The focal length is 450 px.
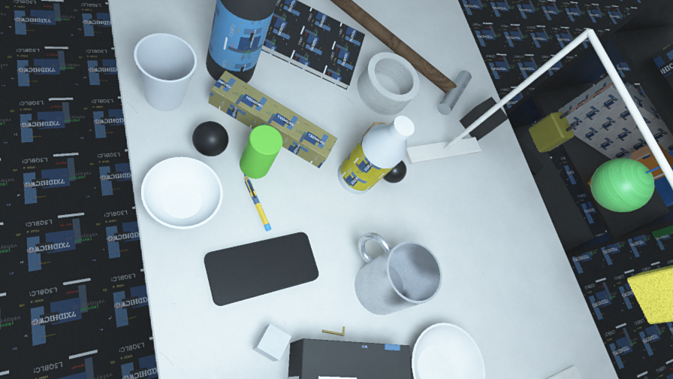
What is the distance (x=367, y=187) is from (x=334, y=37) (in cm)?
30.0

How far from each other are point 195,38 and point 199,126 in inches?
7.44

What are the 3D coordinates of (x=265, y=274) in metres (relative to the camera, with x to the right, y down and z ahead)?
(-0.096, 0.115, 0.616)

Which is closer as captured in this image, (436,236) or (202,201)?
(202,201)

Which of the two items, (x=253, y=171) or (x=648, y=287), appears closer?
(x=648, y=287)

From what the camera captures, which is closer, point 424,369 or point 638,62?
point 424,369

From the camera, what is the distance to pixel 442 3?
992mm

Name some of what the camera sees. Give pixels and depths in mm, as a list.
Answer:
- hammer (411, 55): 860 mm
- block (486, 124): 828 mm
- pencil (257, 204): 651 mm
- ball (622, 185): 517 mm

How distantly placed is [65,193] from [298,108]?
102.6cm

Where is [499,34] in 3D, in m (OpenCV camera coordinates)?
(0.896, -0.851, 2.504)

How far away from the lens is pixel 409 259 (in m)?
0.651

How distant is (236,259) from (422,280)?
0.259 m

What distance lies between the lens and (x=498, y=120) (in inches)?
32.85

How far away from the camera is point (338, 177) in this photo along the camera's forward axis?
72.4cm

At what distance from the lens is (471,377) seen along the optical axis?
25.69 inches

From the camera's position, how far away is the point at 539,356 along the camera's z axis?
73.3 centimetres

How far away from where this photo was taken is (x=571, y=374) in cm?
72.7

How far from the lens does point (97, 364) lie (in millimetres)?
1266
